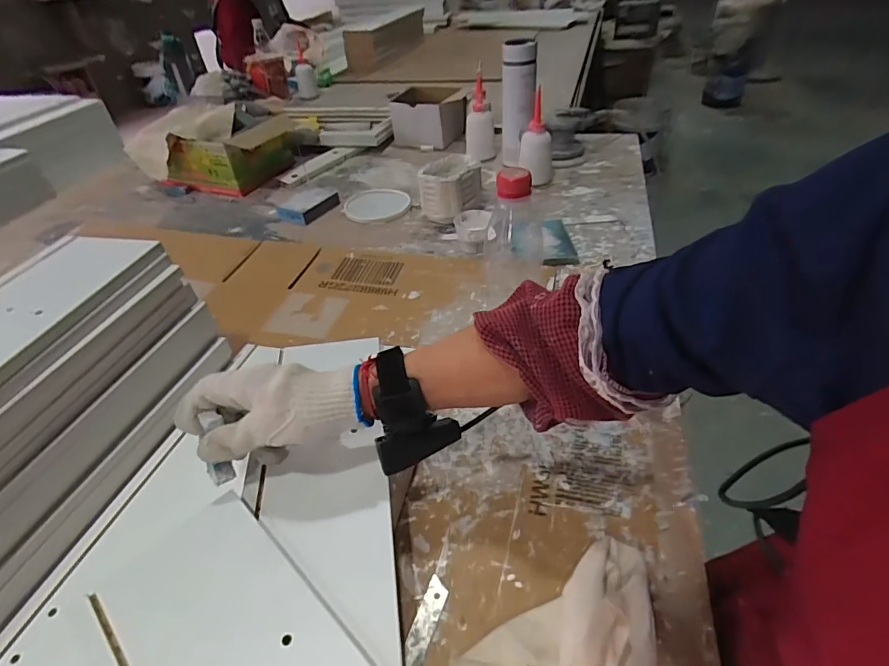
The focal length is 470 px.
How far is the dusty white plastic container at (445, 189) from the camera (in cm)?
85.8
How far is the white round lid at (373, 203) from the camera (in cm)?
89.8
